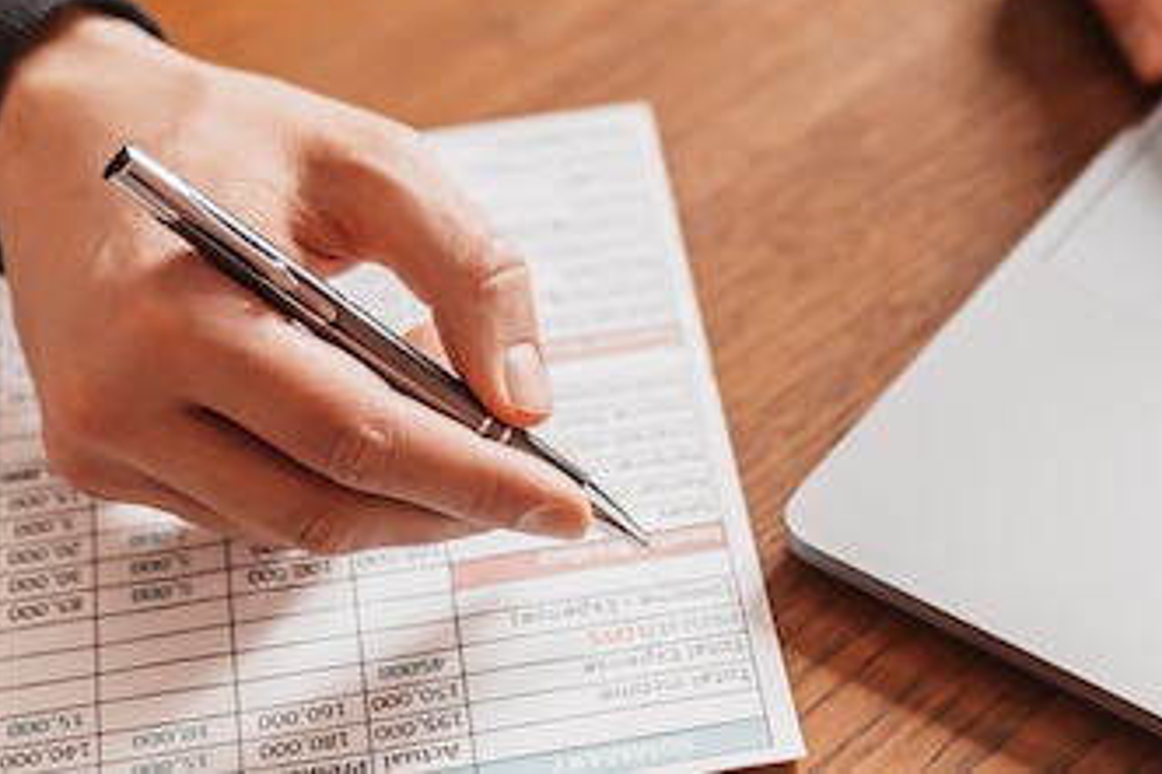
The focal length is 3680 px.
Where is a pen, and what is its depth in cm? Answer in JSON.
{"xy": [334, 320], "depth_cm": 76.8}
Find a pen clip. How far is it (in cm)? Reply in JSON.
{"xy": [215, 229], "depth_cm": 75.9}
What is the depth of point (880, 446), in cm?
82.7
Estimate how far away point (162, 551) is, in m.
0.811
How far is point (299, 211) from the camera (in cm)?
80.9
